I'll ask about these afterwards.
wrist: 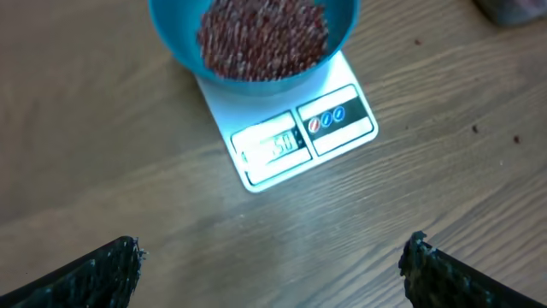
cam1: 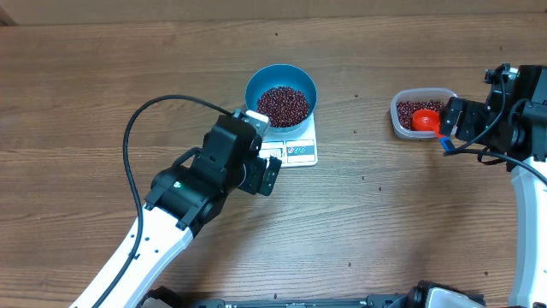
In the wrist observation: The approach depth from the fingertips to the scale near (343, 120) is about 8.1 inches.
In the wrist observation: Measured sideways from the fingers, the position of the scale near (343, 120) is 2.8 inches right.
